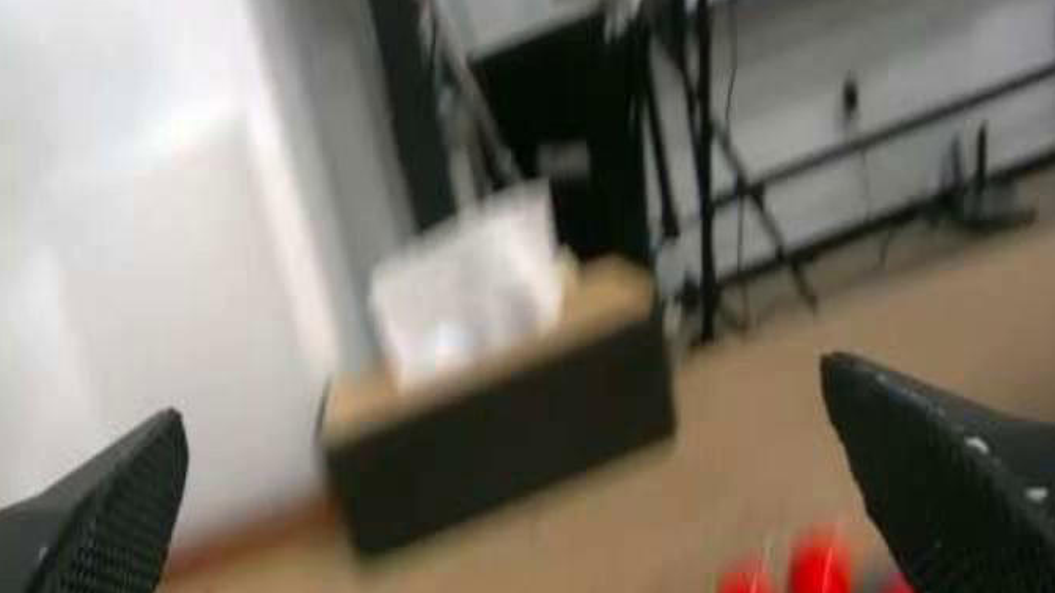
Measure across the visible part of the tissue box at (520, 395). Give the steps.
Actual size: about 23.4 cm
Edges: (328, 474), (663, 337)
Apparent size = sqrt((663 - 328)^2 + (474 - 337)^2) = 362 px
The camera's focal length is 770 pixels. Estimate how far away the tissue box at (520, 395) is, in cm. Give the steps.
Distance = focal length * actual size / apparent size = 770 * 23.4 / 362 = 49.8 cm
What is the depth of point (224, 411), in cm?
58.4
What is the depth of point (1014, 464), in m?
0.083
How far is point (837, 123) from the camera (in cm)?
244.0
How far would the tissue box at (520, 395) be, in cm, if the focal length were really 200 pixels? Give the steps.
Distance = focal length * actual size / apparent size = 200 * 23.4 / 362 = 12.9 cm
